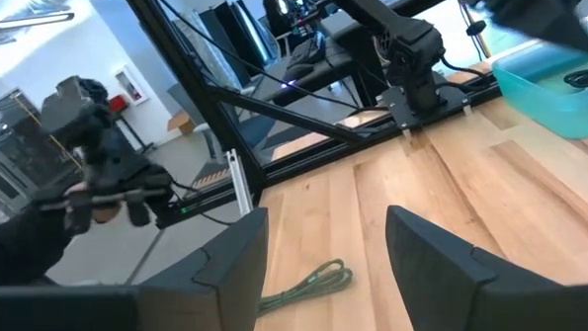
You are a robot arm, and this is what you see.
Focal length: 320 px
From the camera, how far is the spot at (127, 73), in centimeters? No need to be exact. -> 508
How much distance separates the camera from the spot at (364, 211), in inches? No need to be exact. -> 18
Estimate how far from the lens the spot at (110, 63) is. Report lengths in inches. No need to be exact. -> 197
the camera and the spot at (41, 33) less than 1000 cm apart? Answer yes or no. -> Yes
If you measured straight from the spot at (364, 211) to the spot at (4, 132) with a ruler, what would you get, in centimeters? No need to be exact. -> 638
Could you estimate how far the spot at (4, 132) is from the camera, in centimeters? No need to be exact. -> 493
